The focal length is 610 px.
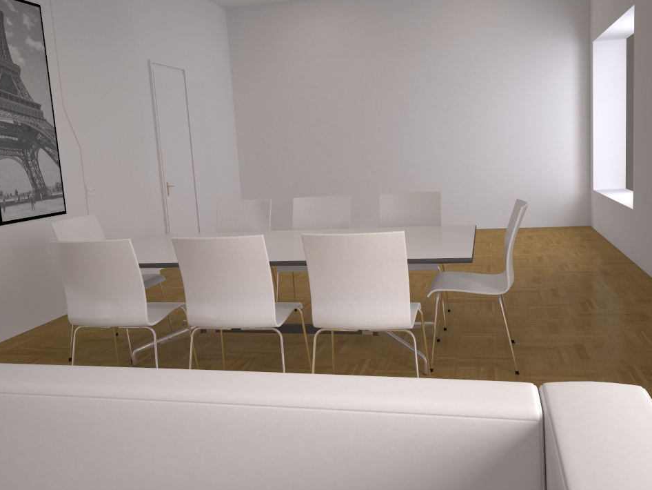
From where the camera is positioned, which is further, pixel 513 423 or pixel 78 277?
pixel 78 277

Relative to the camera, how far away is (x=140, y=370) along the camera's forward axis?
133 cm

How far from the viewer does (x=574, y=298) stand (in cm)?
485

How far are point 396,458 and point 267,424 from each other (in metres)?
0.24

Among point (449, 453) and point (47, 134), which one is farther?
point (47, 134)

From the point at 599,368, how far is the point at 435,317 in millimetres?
945

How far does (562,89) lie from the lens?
27.2 feet

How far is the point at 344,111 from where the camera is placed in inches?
358

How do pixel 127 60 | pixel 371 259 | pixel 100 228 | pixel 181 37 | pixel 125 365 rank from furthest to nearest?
pixel 181 37 → pixel 127 60 → pixel 100 228 → pixel 125 365 → pixel 371 259

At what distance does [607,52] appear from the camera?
7.87 m

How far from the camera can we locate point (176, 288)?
6.23m

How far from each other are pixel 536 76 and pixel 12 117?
655cm

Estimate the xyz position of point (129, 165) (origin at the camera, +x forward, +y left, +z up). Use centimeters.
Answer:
(644, 206, 83)

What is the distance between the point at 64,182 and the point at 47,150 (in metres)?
0.34

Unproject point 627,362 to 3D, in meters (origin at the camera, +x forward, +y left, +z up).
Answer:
(3.45, -1.71, -0.67)

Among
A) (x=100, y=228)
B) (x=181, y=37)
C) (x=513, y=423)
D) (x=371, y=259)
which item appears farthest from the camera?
(x=181, y=37)

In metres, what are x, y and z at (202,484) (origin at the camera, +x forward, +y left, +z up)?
(1.17, 0.23, -0.45)

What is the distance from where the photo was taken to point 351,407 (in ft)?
3.63

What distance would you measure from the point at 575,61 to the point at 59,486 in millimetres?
8508

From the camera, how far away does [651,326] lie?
405 cm

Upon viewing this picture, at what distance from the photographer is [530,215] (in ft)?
28.5

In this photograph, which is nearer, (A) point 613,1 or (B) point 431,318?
(B) point 431,318

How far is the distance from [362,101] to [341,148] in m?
0.76
